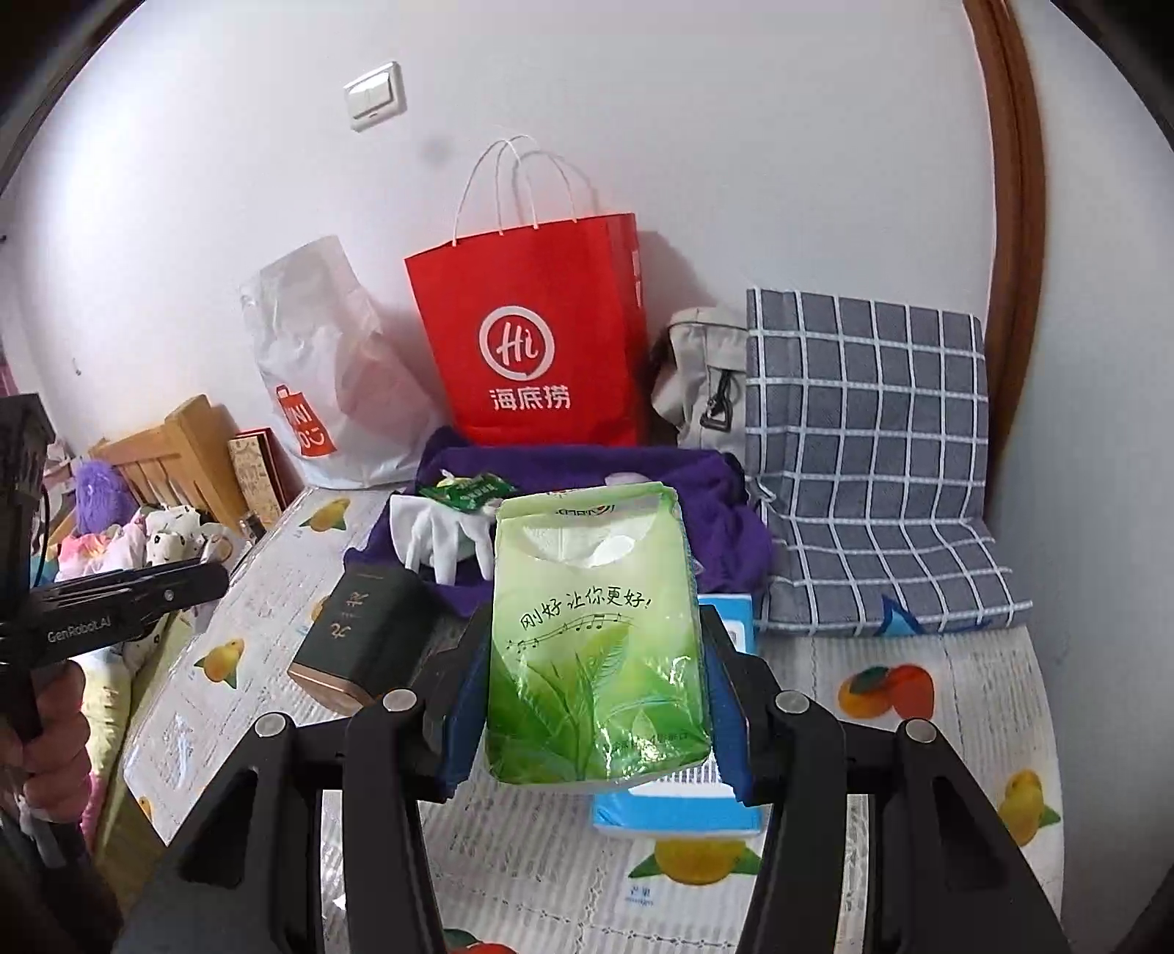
The way the green tissue pack must go, vertically in the frame, to land at the white plastic bag @ column 360, row 419 is up.
The answer for where the green tissue pack is vertically in the image relative to the red paper bag @ column 532, row 316 is down.
Compared with the green tissue pack, the white plastic bag @ column 360, row 419 sits to the left in the photo.
The grey checked cushion @ column 866, row 398 lies, in relation to the red paper bag @ column 532, row 316, on the right side of it in the image.
toward the grey checked cushion @ column 866, row 398, the camera-relative depth direction for the green tissue pack: farther
Along the image's vertical axis, the green tissue pack is displaced from the grey checked cushion @ column 866, row 398 in this direction: down.
With the green tissue pack as reference, camera depth of the red paper bag @ column 532, row 316: farther.
the green tissue pack is the destination; in depth from the camera, the white plastic bag @ column 360, row 419 goes closer
